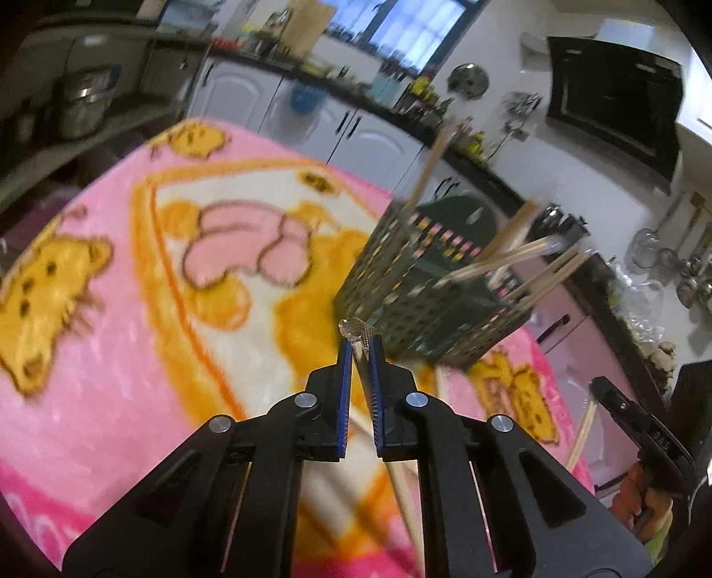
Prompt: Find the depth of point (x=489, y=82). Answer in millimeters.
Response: 1437 mm

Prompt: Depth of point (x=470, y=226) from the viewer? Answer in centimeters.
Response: 25.1 cm

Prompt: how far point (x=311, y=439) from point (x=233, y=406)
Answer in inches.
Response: 4.7 in

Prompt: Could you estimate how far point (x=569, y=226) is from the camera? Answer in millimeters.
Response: 854 mm

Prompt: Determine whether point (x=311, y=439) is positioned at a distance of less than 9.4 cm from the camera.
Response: yes

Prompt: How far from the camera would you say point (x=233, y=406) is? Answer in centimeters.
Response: 15.4 cm

